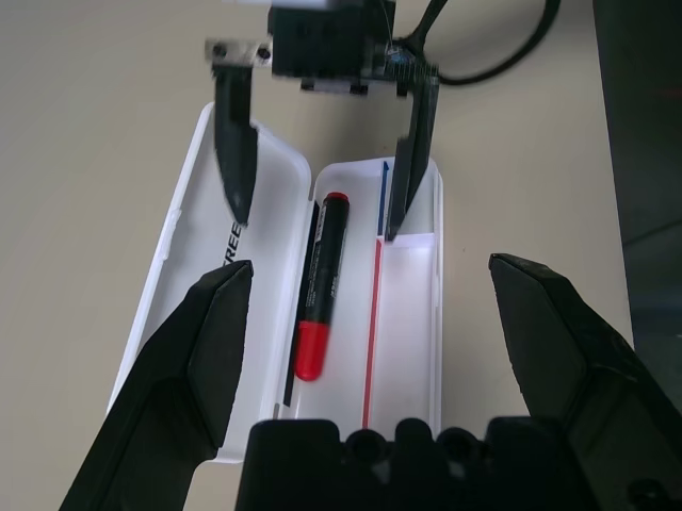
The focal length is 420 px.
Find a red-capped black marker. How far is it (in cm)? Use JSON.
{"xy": [320, 286], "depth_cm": 25.8}
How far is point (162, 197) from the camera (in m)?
0.356
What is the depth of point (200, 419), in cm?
8.5
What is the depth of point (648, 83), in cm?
109.7
